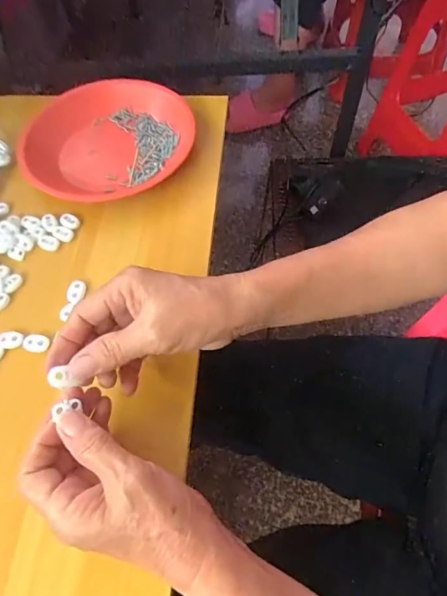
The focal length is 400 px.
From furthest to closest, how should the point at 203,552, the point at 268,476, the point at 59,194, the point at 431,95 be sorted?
the point at 431,95 > the point at 268,476 > the point at 59,194 > the point at 203,552

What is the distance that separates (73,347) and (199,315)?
9.2cm

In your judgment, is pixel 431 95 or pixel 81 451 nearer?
pixel 81 451

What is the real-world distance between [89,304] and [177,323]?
0.07 meters

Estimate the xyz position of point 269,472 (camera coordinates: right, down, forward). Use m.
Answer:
(0.090, 0.339, 0.779)

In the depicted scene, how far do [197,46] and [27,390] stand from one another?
1034 mm

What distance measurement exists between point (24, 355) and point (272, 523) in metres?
0.60

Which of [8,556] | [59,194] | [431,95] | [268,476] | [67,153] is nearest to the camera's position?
[8,556]

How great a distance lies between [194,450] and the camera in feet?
2.59

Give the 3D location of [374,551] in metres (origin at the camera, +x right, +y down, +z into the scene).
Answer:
(0.153, 0.256, 0.402)

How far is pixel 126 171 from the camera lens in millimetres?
450

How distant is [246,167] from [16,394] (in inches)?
40.89

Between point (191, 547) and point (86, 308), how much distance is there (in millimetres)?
164

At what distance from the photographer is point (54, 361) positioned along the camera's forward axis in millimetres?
276

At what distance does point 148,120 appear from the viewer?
49.4 centimetres

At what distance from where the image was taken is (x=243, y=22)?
157.9 centimetres

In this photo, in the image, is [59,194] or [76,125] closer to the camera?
[59,194]

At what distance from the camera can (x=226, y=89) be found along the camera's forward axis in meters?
1.22

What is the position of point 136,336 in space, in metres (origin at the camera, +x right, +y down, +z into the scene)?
(-0.057, 0.025, 0.263)

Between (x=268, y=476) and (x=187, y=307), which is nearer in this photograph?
(x=187, y=307)

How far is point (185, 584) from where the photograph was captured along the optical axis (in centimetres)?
23.3

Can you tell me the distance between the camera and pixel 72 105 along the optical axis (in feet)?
1.64

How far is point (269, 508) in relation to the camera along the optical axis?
75.4 centimetres
